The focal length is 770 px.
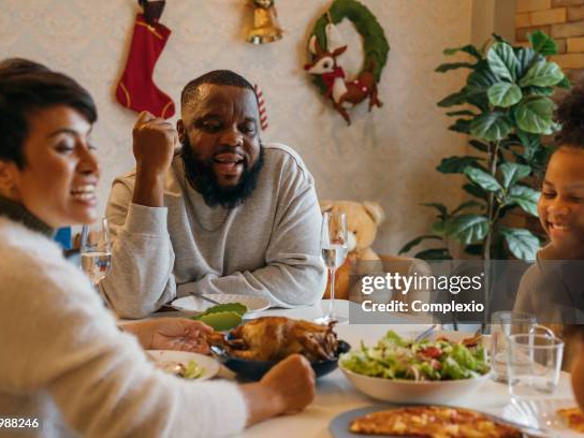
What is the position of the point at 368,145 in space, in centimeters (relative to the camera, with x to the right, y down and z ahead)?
(43, -42, 433)

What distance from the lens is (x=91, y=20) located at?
11.3 ft

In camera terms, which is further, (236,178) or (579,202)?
(236,178)

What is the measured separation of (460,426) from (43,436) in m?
0.58

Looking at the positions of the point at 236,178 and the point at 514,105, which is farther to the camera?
the point at 514,105

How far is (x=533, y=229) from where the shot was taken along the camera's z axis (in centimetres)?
432

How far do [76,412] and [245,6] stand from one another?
10.3 feet

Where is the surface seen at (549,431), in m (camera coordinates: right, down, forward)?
(0.37, 0.30, 1.10)

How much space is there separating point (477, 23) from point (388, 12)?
0.62 metres

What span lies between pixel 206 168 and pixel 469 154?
2.83m

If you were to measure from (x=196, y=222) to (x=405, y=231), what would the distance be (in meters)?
2.50

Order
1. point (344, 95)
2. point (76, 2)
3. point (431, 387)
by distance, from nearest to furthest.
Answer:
point (431, 387) → point (76, 2) → point (344, 95)

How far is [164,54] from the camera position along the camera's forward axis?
365cm

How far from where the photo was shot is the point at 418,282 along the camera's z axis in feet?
11.6

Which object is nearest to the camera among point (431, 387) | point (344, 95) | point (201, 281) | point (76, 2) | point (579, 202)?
point (431, 387)

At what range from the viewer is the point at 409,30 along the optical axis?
4.34m

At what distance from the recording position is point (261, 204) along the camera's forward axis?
7.35 ft

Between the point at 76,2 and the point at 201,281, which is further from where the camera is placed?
the point at 76,2

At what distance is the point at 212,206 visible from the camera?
2.21 meters

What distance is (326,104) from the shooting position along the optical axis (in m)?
4.15

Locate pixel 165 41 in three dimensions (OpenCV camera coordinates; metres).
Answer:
(-0.59, -0.84, 3.61)

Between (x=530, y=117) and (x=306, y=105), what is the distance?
3.77ft

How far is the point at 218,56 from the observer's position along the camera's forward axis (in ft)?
12.4
